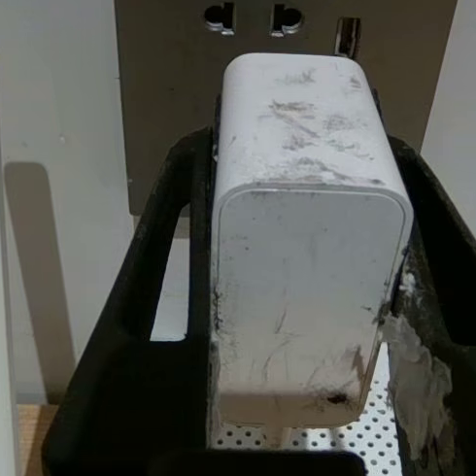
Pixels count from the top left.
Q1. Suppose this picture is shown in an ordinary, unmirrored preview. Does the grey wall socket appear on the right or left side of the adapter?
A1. Left.

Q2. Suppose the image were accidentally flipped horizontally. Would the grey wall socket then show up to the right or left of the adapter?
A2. Right.

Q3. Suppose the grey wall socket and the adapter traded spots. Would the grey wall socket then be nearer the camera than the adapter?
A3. Yes.

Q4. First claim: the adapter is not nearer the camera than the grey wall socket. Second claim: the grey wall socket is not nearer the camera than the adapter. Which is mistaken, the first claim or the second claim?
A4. The first claim.

